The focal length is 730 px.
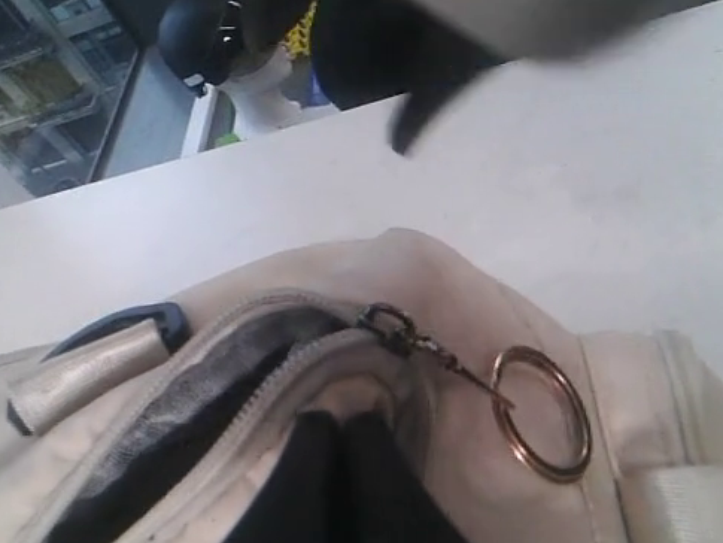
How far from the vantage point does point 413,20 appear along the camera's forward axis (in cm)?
59.6

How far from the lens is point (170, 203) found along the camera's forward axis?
0.570 meters

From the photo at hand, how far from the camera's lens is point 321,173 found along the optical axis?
1.712 feet

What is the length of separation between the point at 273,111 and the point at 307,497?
1715mm

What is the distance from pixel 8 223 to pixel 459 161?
424mm

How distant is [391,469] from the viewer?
0.313ft

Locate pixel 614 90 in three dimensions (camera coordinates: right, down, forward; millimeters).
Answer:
(154, -110, 457)

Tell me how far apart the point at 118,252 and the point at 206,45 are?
1132mm

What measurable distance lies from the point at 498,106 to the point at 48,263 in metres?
0.370

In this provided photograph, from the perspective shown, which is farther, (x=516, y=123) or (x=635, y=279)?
(x=516, y=123)

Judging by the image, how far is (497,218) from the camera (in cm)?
42.9

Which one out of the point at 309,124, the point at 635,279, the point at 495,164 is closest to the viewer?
the point at 635,279

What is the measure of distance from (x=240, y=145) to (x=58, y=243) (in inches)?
6.74

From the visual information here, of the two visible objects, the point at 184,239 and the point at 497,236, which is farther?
the point at 184,239

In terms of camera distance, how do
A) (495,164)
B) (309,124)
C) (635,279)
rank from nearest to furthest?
(635,279), (495,164), (309,124)

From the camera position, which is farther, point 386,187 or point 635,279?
point 386,187

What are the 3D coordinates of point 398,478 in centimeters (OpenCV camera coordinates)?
(0.5, 2.6, 9.3)

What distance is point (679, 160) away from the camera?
1.319 feet

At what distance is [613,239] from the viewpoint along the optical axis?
38.7 centimetres

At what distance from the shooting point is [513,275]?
398 millimetres

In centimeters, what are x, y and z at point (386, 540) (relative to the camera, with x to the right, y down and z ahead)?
(0.3, 2.9, 7.9)

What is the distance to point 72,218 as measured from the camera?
0.616 m

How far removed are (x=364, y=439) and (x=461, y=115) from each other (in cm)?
42.3
